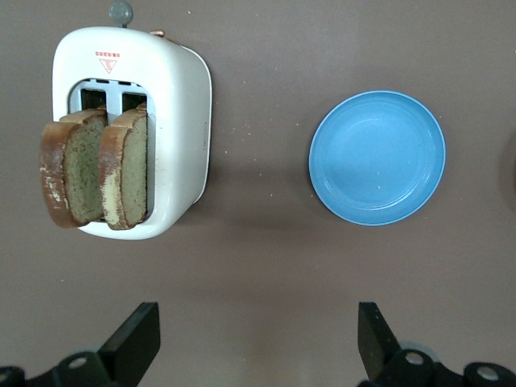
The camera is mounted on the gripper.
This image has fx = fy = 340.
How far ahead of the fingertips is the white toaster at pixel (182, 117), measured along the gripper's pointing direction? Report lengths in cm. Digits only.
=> 20.2
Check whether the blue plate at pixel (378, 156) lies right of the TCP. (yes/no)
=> Yes.
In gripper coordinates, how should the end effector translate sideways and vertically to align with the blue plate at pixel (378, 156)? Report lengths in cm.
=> right 15.5, then up 6.9
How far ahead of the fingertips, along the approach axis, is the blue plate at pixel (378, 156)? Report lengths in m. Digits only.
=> 0.349
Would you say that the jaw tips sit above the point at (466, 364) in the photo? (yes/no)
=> Yes.
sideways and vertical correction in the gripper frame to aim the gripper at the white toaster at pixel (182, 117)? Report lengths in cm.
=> left 9.5, then up 11.3
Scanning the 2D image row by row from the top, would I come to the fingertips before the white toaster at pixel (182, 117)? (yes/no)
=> No.
